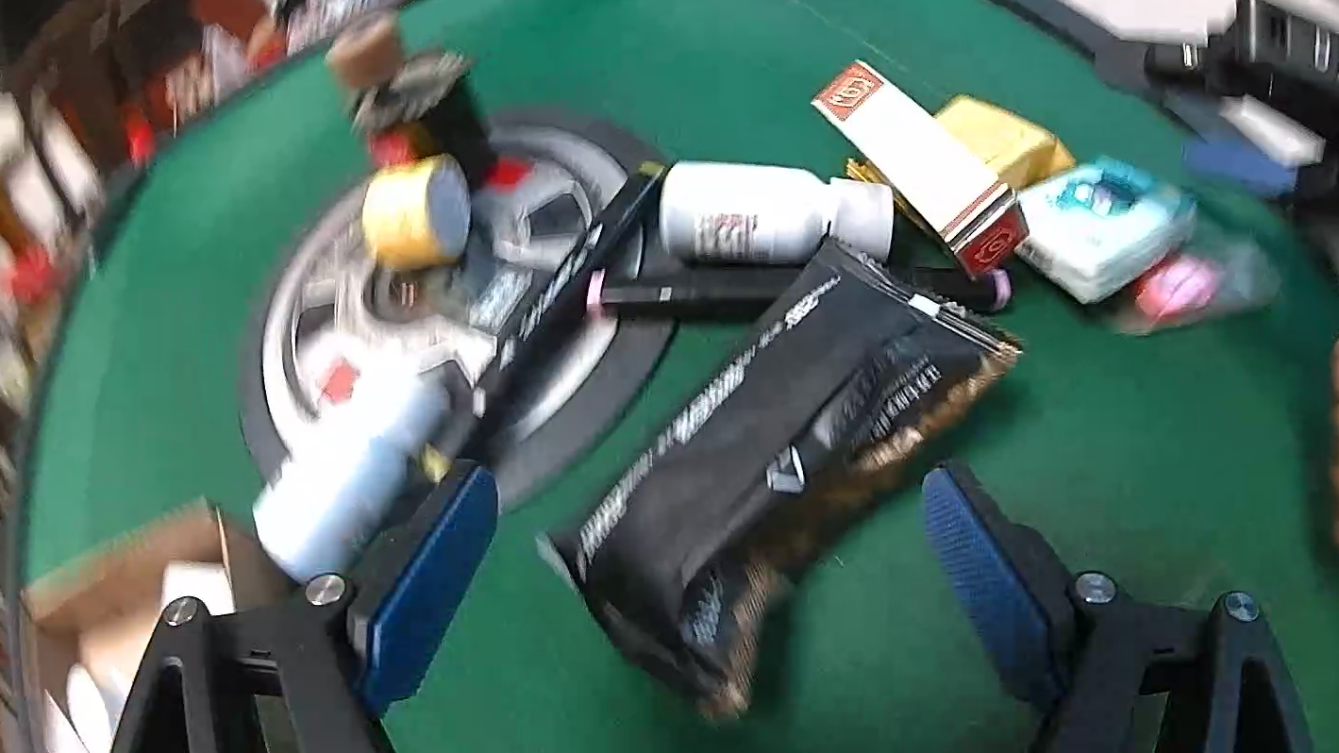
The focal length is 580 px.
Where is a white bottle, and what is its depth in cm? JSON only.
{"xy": [759, 227], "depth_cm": 19.5}
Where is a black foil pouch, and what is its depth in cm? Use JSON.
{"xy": [789, 443], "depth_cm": 14.0}
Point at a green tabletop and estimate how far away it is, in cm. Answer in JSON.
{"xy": [806, 67], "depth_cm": 30.3}
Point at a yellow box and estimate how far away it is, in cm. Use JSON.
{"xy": [1006, 141], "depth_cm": 20.6}
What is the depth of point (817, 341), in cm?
15.6
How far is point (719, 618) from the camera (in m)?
0.126
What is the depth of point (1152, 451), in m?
0.153
